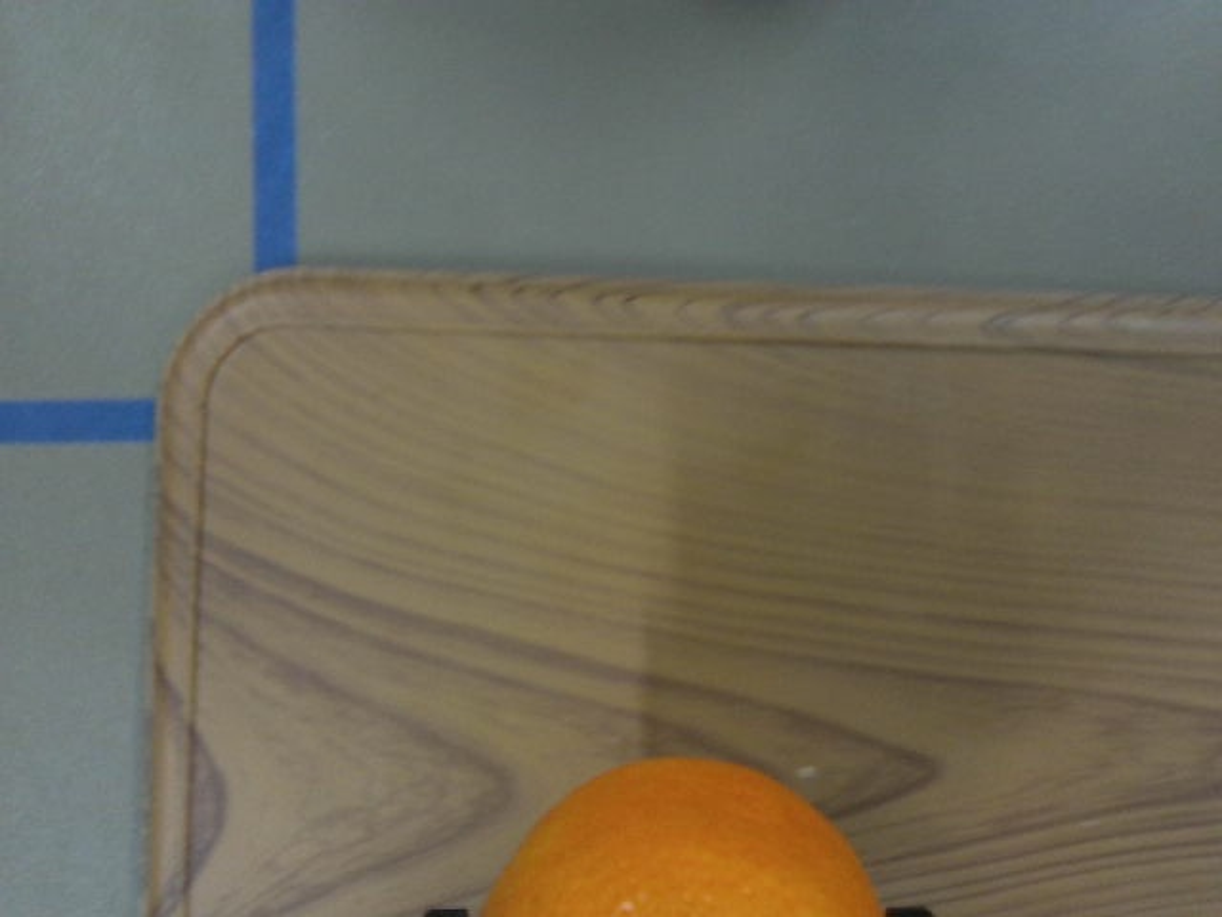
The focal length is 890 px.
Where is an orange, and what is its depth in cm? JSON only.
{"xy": [663, 835], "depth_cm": 14.7}
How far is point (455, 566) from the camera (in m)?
0.199
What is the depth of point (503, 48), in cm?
21.0
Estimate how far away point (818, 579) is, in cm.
19.9
